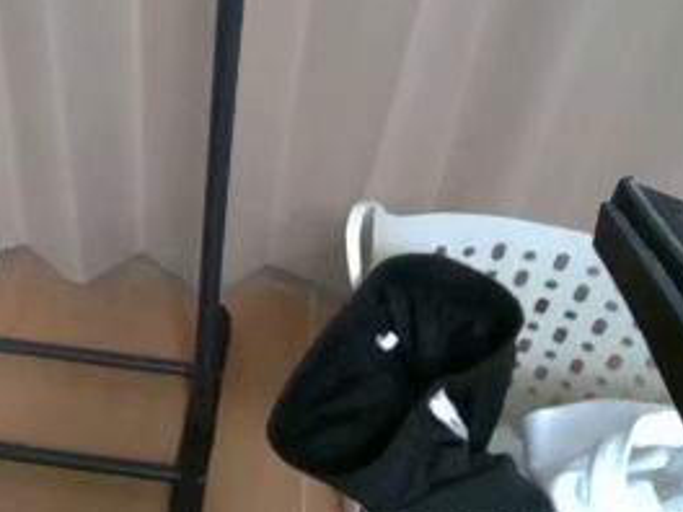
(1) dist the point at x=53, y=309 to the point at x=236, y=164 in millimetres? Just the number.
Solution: 354
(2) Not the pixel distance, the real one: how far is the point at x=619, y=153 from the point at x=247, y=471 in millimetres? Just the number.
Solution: 613
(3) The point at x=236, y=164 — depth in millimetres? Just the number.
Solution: 1082
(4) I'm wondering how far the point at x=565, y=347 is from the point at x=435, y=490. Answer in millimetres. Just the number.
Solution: 462
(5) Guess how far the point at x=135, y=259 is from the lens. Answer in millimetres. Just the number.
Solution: 1270
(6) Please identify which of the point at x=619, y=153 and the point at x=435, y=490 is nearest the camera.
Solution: point at x=435, y=490
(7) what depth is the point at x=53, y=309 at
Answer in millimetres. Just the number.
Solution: 1178
